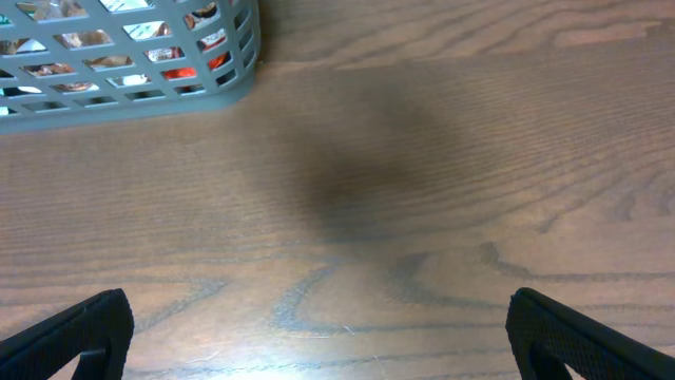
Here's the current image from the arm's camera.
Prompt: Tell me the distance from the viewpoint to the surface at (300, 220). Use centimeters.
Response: 28.4 cm.

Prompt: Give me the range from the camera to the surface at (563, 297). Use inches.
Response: 10.6 in.

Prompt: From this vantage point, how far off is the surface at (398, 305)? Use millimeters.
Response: 266 mm.

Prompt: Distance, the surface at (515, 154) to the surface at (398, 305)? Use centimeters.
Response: 17.0 cm.

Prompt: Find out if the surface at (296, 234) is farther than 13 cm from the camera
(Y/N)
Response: Y.

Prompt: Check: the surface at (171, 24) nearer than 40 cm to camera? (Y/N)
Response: Y.

